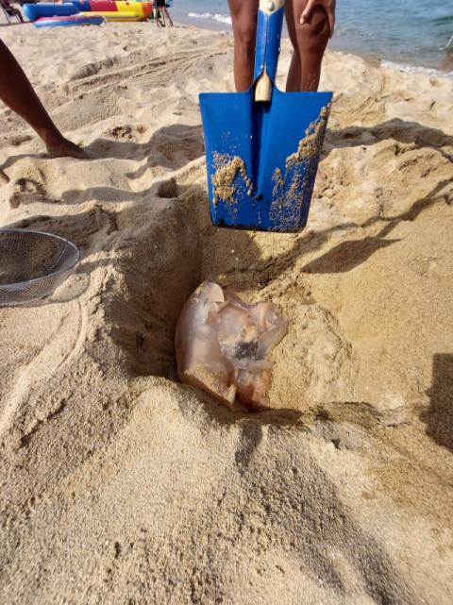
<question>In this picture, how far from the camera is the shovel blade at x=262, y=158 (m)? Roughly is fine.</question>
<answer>0.71</answer>
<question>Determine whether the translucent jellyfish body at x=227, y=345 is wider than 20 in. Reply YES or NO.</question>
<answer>NO</answer>
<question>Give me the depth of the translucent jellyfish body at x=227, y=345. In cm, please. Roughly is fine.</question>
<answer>77</answer>
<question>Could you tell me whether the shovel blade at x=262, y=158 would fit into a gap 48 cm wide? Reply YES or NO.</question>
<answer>YES</answer>
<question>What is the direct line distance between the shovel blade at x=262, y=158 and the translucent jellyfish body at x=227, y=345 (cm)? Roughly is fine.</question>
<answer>40</answer>
